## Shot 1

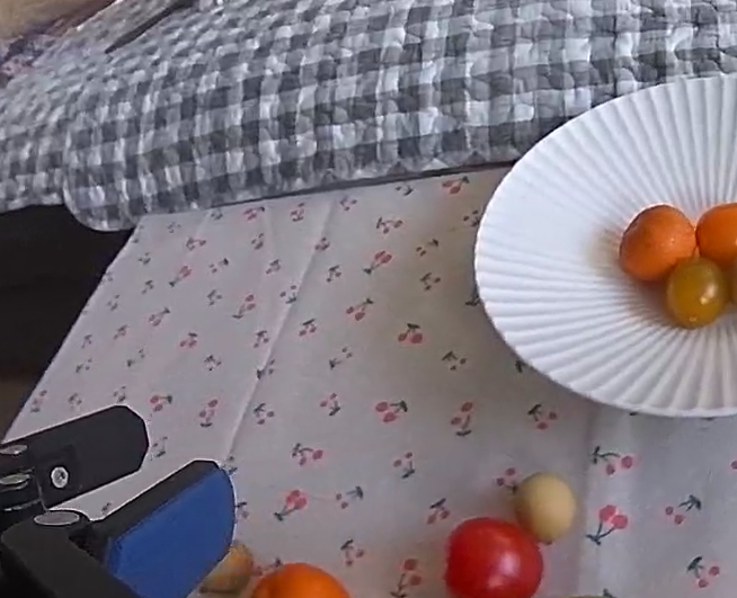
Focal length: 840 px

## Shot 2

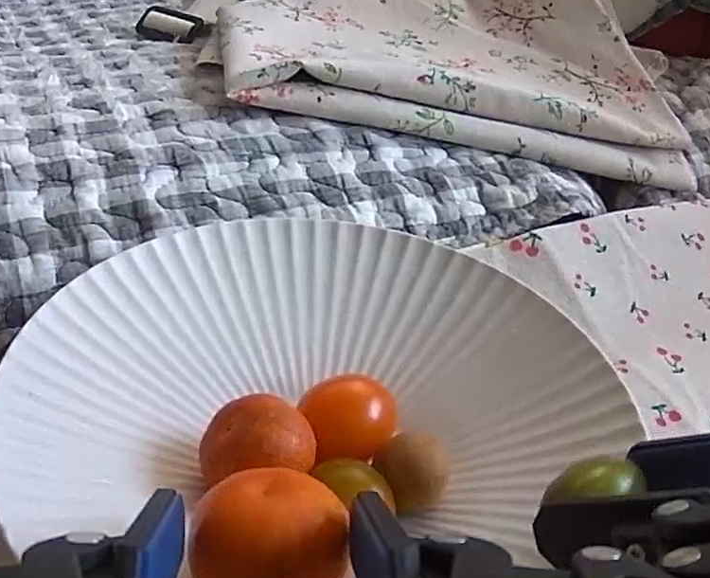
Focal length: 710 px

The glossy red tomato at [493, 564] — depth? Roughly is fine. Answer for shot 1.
0.30 meters.

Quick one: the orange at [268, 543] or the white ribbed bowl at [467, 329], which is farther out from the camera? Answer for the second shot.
The white ribbed bowl.

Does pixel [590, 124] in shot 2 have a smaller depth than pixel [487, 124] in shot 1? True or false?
True.

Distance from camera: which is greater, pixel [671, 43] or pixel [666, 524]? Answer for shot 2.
Pixel [671, 43].

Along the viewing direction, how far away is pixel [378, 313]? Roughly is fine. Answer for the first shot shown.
0.46 meters.

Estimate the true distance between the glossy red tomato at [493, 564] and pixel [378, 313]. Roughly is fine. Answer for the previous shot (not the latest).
0.19 meters.

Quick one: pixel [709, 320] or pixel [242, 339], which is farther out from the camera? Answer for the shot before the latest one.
Pixel [242, 339].

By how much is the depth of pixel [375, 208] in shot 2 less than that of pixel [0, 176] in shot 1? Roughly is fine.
0.41 meters.

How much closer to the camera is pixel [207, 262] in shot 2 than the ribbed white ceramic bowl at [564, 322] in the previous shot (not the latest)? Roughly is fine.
0.08 meters.

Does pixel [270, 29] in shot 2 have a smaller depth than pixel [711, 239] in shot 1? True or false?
False.

